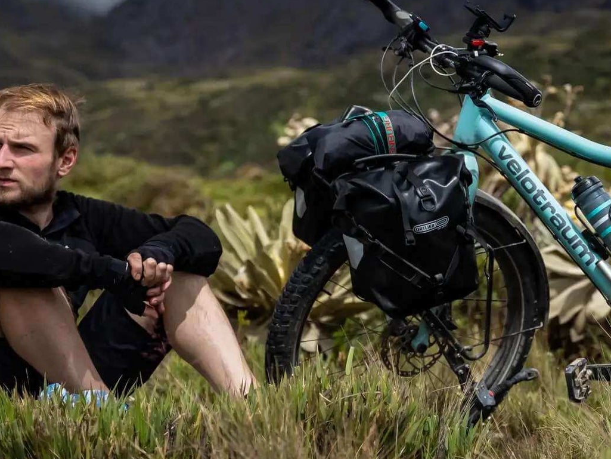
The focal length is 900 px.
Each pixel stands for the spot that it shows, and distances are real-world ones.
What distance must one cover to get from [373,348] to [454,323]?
0.33 metres

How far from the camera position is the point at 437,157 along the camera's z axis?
291cm

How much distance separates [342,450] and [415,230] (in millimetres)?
803

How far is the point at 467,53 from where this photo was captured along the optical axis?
3.07 metres

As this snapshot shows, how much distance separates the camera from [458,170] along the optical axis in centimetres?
290

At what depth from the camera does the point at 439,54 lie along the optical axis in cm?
308

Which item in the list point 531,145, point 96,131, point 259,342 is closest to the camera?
point 259,342

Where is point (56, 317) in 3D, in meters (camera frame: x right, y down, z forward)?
(-0.76, 0.27, 2.78)

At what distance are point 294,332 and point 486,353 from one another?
79 cm

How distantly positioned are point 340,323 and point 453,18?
41.3 metres

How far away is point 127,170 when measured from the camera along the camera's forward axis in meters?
12.6

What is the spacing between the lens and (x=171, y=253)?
287cm

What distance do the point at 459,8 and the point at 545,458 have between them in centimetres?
4481

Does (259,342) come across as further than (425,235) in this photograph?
Yes

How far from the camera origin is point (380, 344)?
3286 mm

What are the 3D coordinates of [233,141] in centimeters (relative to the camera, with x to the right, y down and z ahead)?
(-156, -192, 1957)

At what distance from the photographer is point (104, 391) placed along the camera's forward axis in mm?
2873

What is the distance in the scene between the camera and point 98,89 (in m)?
30.6

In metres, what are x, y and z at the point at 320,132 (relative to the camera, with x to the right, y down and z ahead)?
(0.05, -0.31, 2.88)

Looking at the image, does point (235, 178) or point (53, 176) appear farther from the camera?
point (235, 178)

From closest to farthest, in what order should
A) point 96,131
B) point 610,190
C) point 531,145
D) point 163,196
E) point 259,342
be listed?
point 259,342
point 531,145
point 610,190
point 163,196
point 96,131

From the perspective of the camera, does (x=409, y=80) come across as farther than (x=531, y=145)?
No

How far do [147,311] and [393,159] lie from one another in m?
0.94
